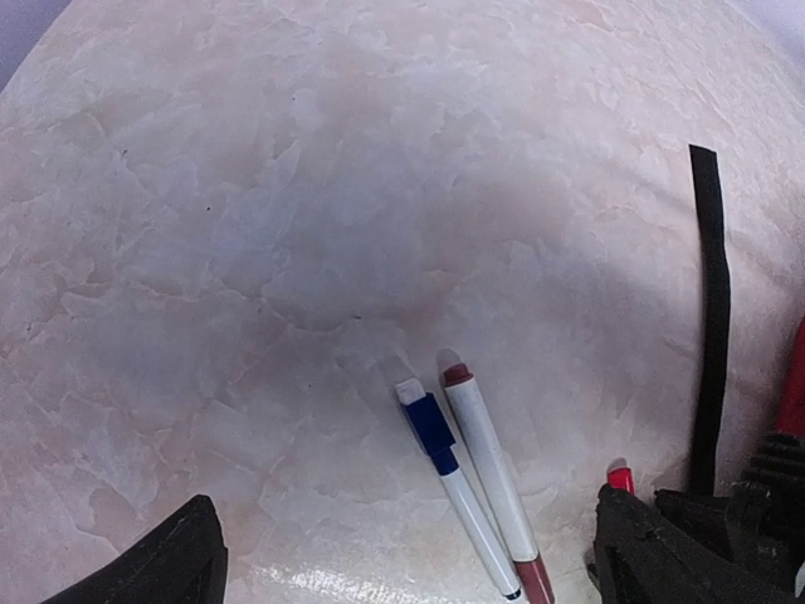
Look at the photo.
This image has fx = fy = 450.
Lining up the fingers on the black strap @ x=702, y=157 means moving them 200 millimeters right and 69 millimeters up.
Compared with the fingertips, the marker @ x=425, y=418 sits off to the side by 8 millimeters right.
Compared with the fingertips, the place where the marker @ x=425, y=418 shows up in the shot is higher.
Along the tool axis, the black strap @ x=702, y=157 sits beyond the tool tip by 196 millimeters.
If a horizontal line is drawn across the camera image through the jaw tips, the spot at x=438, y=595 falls below it.
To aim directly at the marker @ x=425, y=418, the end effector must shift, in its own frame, down.
